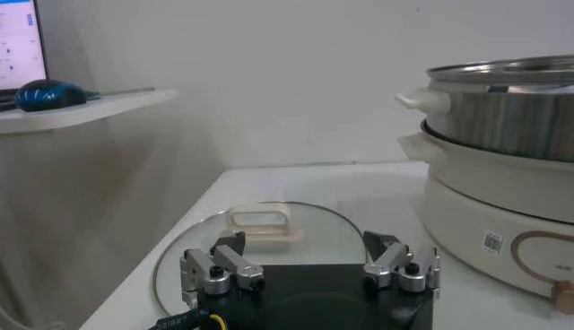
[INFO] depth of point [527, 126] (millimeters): 254
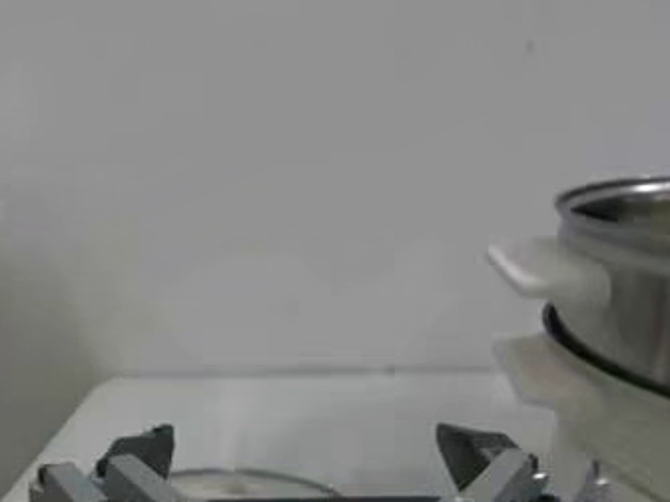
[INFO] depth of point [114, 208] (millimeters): 668
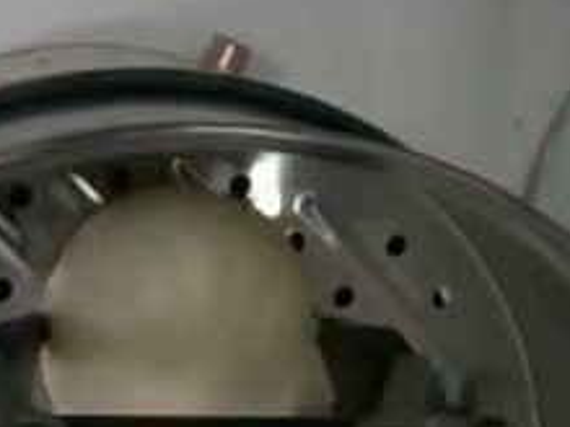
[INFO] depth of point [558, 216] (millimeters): 463
